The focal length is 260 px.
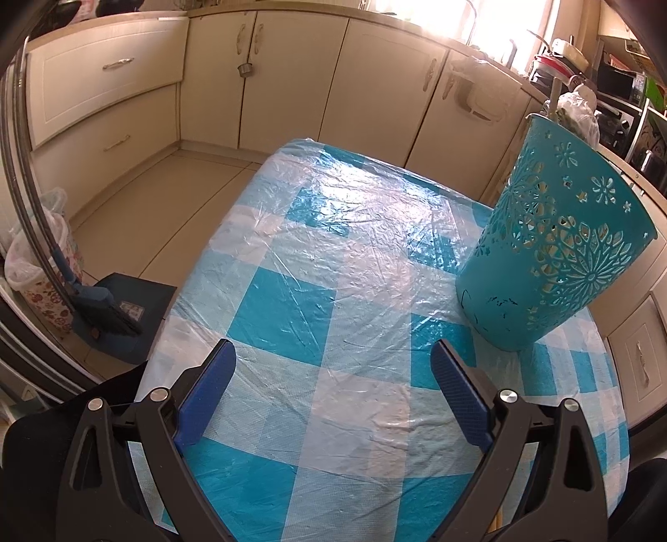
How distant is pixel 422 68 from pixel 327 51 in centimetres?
34.2

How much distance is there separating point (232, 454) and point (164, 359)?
6.1 cm

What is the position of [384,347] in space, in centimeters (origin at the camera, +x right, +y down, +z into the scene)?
(3.3, 4.7, 15.1)

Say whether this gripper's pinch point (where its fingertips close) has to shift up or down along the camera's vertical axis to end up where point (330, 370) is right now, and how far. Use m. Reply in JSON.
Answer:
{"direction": "down", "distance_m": 0.020}

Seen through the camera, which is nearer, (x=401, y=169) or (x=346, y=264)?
(x=346, y=264)

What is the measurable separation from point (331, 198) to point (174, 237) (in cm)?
68.9

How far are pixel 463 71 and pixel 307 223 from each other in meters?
0.839

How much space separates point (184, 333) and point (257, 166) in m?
1.123

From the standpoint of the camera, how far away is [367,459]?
4.04 inches

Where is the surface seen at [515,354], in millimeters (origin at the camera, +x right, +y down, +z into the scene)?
(157, 71, 168)

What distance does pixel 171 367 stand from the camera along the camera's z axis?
0.108m

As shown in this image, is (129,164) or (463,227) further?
(129,164)

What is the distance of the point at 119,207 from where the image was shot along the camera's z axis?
733 millimetres

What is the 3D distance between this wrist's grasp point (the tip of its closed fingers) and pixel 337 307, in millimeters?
35

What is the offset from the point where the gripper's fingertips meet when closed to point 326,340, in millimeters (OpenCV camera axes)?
(-3, 6, 15)

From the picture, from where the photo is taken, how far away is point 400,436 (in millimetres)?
114

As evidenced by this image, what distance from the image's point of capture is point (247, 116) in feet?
2.994

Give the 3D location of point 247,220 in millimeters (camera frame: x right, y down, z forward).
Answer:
(-67, -40, 194)

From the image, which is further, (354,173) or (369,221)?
(354,173)

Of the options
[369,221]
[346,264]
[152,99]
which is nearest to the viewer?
[346,264]

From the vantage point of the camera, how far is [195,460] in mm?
81

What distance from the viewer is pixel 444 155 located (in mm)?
867

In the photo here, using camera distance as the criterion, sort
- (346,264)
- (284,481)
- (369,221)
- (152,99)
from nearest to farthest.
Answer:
(284,481), (346,264), (369,221), (152,99)

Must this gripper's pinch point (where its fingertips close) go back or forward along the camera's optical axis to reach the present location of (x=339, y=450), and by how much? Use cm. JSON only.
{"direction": "back", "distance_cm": 2.7}

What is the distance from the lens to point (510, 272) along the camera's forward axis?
142 mm

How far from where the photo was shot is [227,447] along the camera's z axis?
0.091 metres

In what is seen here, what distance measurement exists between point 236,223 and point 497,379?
234 millimetres
